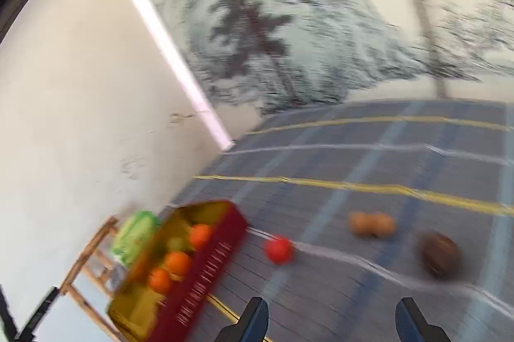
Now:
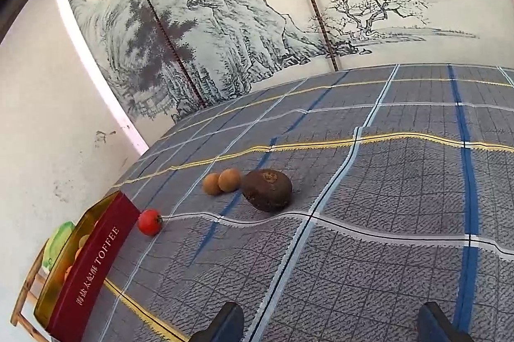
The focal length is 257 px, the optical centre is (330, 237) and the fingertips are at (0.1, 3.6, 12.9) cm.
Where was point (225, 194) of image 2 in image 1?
[377, 240]
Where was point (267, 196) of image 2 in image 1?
[437, 262]
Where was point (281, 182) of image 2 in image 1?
[453, 251]
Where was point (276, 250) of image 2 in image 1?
[464, 329]
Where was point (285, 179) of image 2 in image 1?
[455, 247]
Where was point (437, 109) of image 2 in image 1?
out of view
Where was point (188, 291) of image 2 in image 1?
out of view
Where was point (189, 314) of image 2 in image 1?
out of view
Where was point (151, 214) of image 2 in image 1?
[283, 242]
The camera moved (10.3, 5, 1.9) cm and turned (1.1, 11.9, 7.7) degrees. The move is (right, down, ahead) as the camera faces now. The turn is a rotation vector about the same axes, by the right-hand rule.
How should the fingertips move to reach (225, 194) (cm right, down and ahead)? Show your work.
In image 1: (377, 240)
Lens distortion: too large to triangulate
Estimated depth ≈ 25.2 cm
Right of the camera ≈ -11.1 cm
Down from the camera ≈ -4.5 cm
From the fingertips = (right, down, depth) - fingertips = (-11.1, -4.5, 25.2) - (0.1, 3.6, 12.9) = (-11.2, -8.1, 12.3) cm
Would the fingertips close on that exact spot? no
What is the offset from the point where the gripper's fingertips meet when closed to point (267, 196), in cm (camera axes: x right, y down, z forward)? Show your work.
In image 1: (437, 262)
Lens distortion: too large to triangulate
Estimated depth ≈ 19.2 cm
Right of the camera = (x - centre x) * depth / focal length = (267 - 330) * 19.2 / 257 = -4.7 cm
Down from the camera = (y - centre y) * depth / focal length = (196 - 237) * 19.2 / 257 = -3.1 cm
From the fingertips = (right, down, depth) - fingertips = (-4.7, -3.1, 19.2) - (0.1, 3.6, 12.9) = (-4.8, -6.7, 6.3) cm
Would the fingertips close on that exact spot? no
